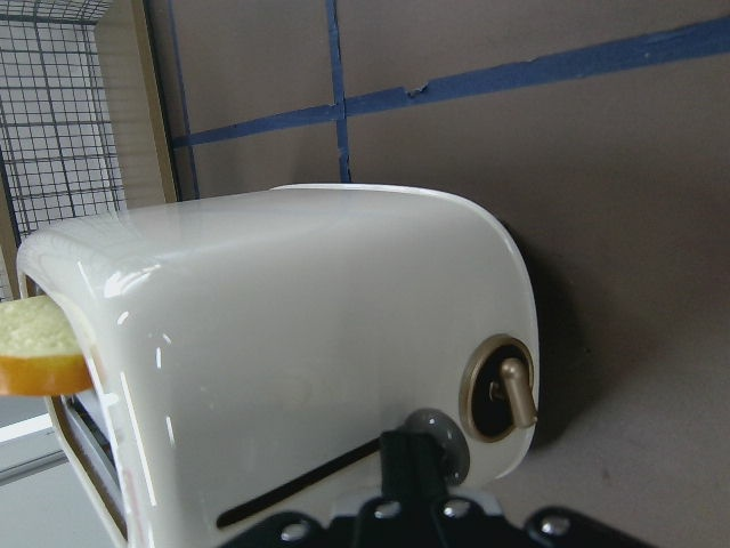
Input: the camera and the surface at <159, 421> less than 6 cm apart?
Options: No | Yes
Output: No
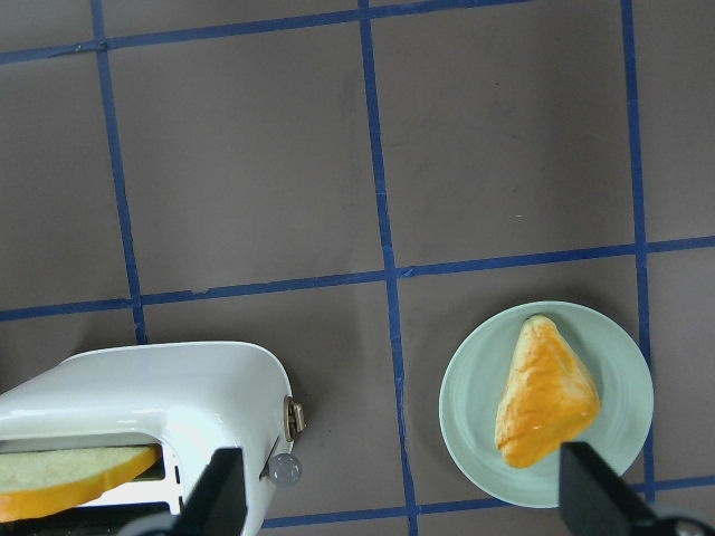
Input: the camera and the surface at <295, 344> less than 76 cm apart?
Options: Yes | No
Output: Yes
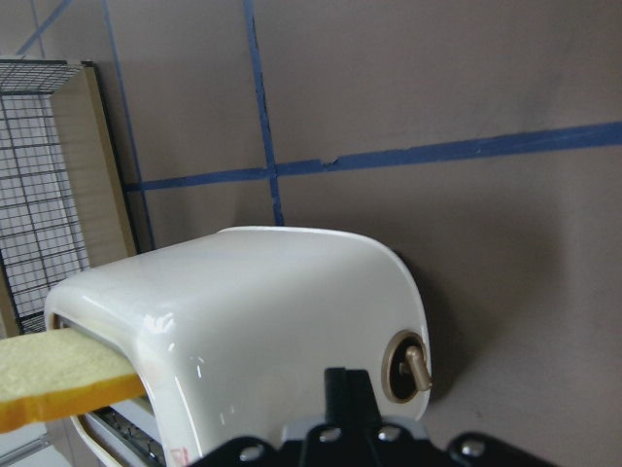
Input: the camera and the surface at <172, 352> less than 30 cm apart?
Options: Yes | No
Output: Yes
